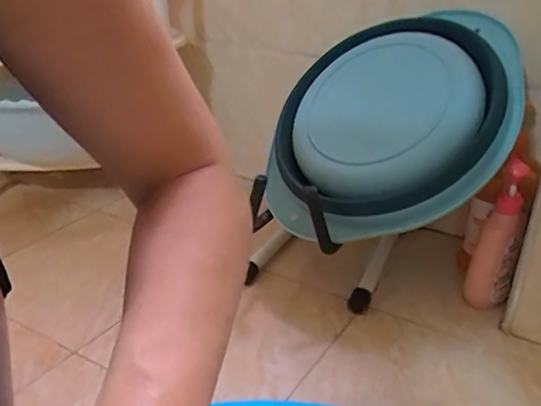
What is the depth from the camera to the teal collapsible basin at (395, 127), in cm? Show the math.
Edges: (265, 198), (522, 69)
Physical size parallel to the image plane: about 41.2 cm
Apparent size = sqrt((522 - 265)^2 + (198 - 69)^2) = 288 px
Focal length: about 520 px
Depth = focal length * physical size / apparent size = 520 * 41.2 / 288 = 74.4 cm
